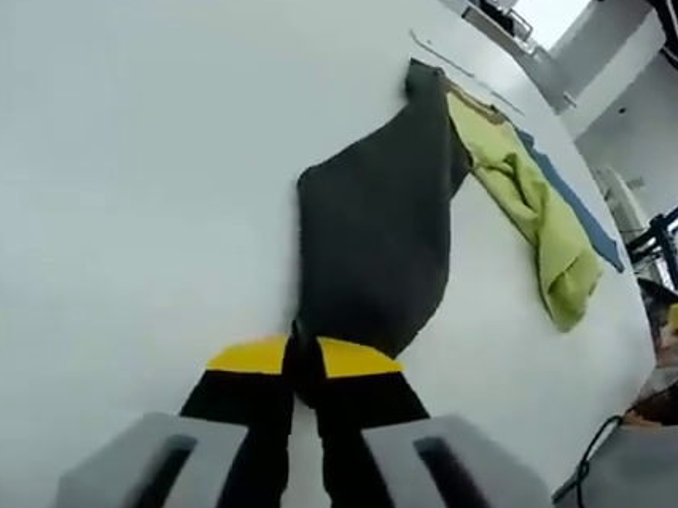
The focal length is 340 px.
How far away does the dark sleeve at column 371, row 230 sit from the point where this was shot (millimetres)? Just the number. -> 171
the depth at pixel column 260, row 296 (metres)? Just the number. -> 0.139
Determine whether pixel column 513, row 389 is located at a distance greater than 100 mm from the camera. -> Yes.
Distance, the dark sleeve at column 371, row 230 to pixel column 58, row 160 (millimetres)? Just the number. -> 159
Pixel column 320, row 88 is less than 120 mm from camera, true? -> No.
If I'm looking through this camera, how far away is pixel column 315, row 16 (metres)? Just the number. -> 0.302
